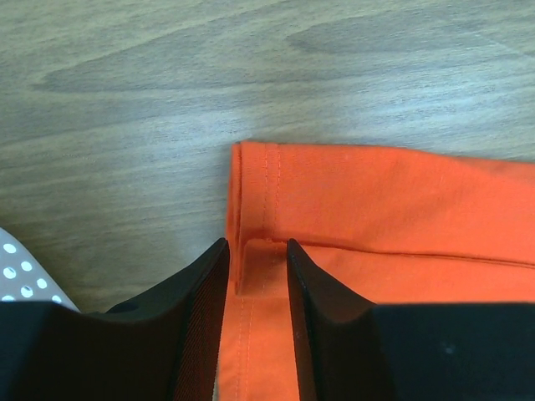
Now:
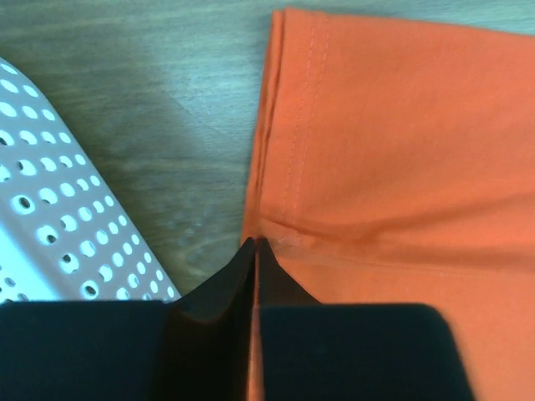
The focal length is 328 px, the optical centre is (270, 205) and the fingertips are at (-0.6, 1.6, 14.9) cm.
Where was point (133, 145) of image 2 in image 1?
[105, 275]
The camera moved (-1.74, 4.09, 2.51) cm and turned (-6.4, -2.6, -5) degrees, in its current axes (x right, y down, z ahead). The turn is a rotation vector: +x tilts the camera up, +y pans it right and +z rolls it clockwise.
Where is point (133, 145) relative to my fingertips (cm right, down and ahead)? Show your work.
In image 1: (105, 275)
Lens distortion: small
Corrected for the turn = (105, 275) rotated by (6.4, 2.6, 5) degrees = (122, 223)
Parallax in y = 223 − 145 = 78 px
Pixels from centre = 223 − 205 = 18 px
Depth = (focal length × move down − pixels from centre × move ahead) ÷ parallax = (328 × 4.09 − 18 × 2.51) ÷ 78 = (1341.52 − 45.18) ÷ 78 = 1296.34 ÷ 78 = 16.6 cm
Right of the camera = (x − centre x) × depth ÷ focal length = (133 − 270) × 16.6 ÷ 328 = -6.9 cm
Down from the camera = (y − centre y) × depth ÷ focal length = (145 − 205) × 16.6 ÷ 328 = -3.0 cm
From the fingertips = (right, down, depth) − fingertips = (-6.9, -3.0, 16.6) − (-0.6, 1.6, 14.9) = (-6.3, -4.6, 1.7) cm
Between the fingers? no
